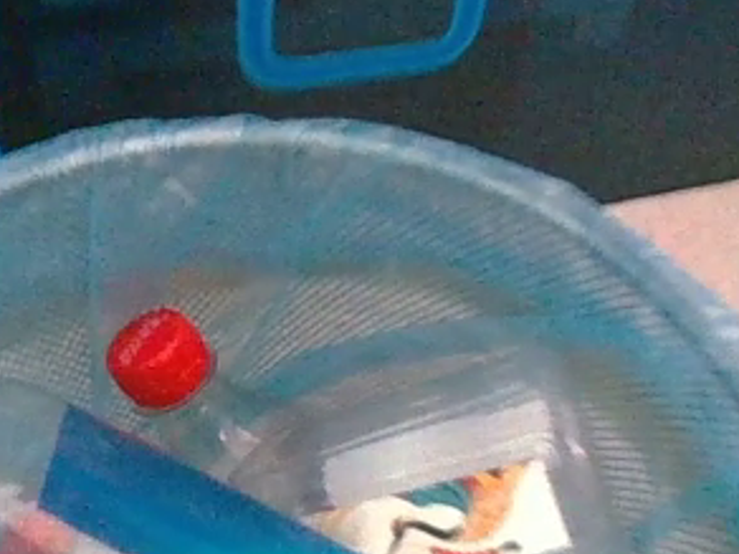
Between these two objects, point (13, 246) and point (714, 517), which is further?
point (13, 246)

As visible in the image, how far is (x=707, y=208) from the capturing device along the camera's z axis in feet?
2.307

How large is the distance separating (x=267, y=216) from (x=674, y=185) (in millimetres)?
478

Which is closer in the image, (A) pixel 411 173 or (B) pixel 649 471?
(B) pixel 649 471

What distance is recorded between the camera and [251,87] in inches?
20.28

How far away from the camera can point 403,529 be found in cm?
26.1

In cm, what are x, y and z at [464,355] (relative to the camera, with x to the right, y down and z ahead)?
(3.0, 2.5, 31.0)

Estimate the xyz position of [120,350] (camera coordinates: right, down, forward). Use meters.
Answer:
(-0.078, 0.023, 0.311)

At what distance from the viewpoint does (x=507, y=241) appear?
0.285m

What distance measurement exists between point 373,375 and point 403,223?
6.1 cm

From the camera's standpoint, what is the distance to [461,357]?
1.014 ft

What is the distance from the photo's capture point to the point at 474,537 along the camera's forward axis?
258 mm

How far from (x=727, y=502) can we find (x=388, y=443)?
0.296 ft

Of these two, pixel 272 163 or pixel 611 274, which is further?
pixel 272 163

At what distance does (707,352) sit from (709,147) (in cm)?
47.7

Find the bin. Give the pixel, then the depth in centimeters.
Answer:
(687,385), 25.2 centimeters

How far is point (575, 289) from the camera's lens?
0.903ft

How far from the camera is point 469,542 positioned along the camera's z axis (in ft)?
0.849
